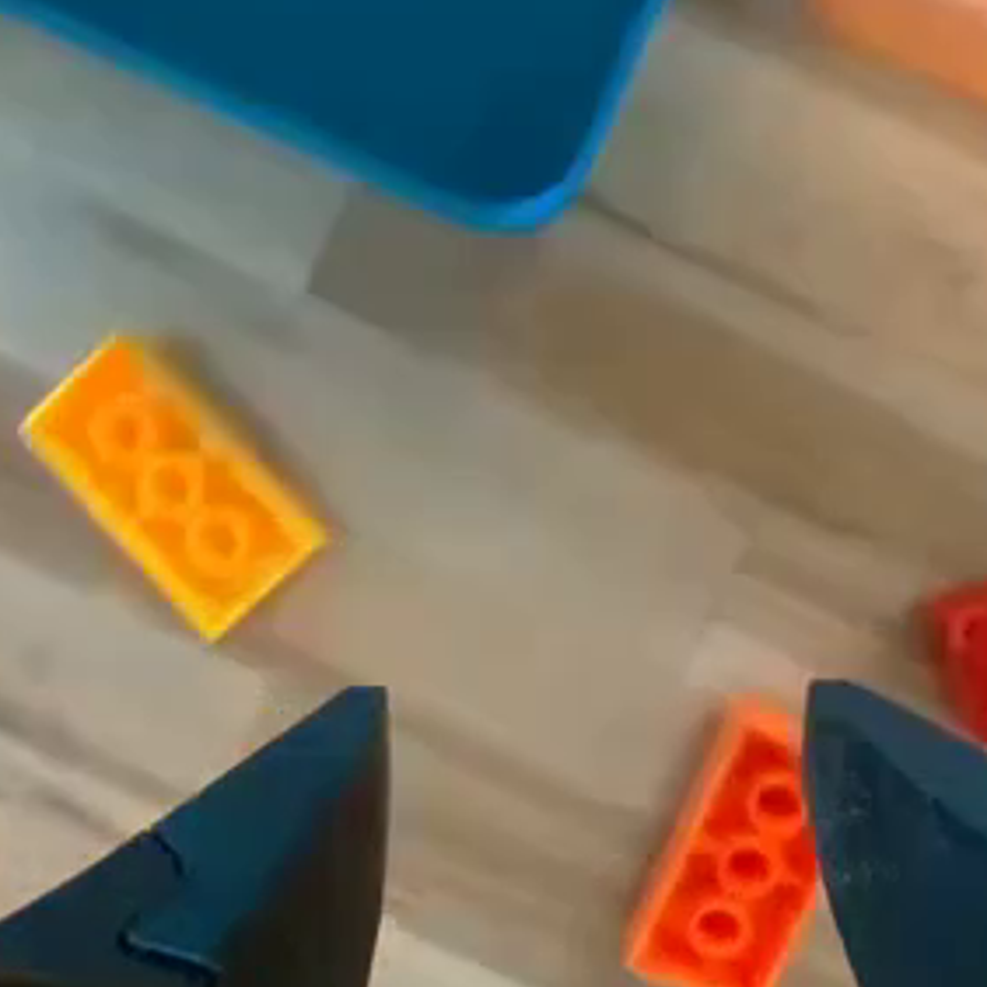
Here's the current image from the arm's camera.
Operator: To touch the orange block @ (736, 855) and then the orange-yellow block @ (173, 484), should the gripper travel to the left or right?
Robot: left
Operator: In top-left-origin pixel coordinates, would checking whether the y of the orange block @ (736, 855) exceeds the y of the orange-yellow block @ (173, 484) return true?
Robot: yes
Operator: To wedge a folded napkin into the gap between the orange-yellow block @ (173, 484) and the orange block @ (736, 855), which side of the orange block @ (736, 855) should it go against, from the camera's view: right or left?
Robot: left
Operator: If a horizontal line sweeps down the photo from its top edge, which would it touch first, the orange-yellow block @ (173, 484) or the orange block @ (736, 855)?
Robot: the orange-yellow block
